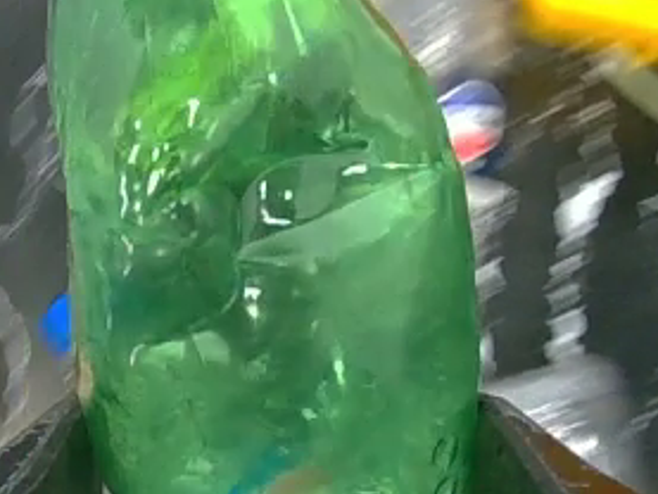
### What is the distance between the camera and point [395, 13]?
37cm.

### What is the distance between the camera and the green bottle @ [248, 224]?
11cm.

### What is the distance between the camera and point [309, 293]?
12cm.

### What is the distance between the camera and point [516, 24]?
42cm.

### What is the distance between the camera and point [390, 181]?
12cm.

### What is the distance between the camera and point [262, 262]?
11cm.

